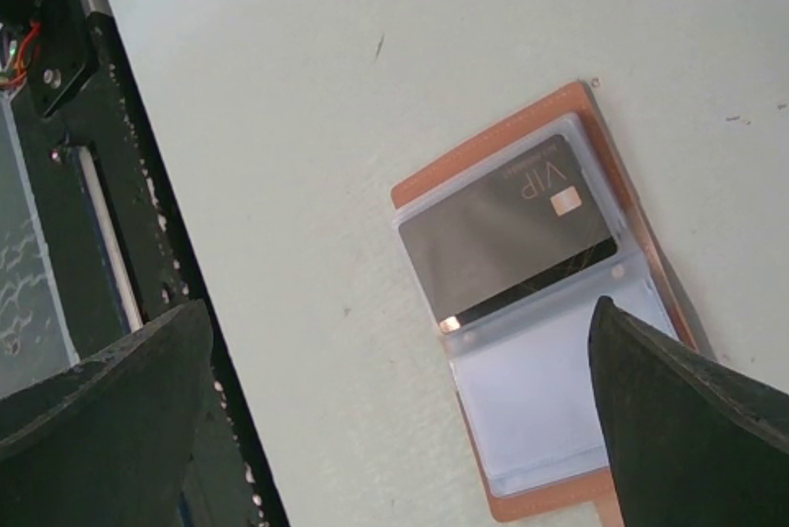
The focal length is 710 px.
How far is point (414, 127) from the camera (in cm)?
34.3
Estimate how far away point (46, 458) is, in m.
0.08
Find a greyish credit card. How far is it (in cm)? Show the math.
Pixel: (512, 235)
Opposite edges: (419, 277), (589, 192)
Span in the image = √((589 − 419)² + (277 − 192)²) = 190 px
Real span ≈ 8.3 cm
Depth = focal length × real span ÷ span in the image = 710 × 8.3 ÷ 190 = 31.0 cm
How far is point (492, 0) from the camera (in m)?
0.32
